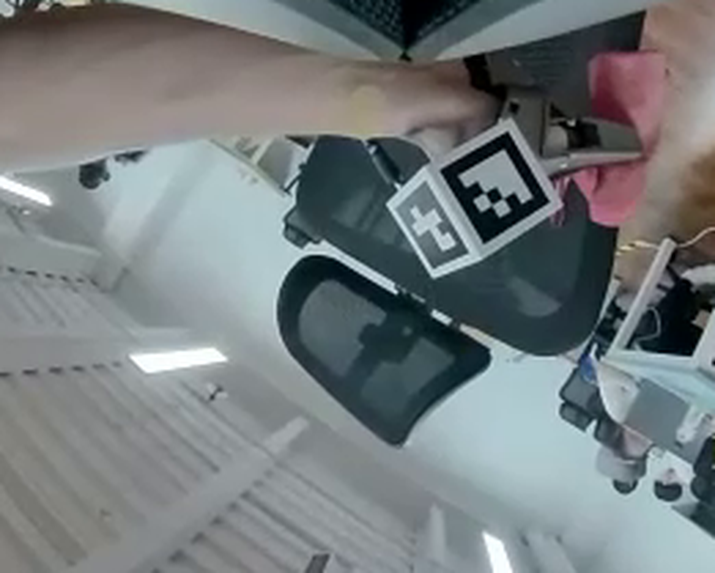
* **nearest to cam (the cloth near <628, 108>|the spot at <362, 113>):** The spot at <362, 113>.
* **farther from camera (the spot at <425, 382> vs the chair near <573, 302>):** The spot at <425, 382>.
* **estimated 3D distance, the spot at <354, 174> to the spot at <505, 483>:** 455 cm.
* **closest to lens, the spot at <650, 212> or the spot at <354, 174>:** The spot at <354, 174>.
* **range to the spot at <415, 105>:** 24 cm.
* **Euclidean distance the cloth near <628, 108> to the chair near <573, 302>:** 18 cm.
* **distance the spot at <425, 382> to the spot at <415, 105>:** 31 cm.
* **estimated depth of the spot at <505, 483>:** 415 cm.
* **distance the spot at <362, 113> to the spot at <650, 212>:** 210 cm.
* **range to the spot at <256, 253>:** 458 cm.
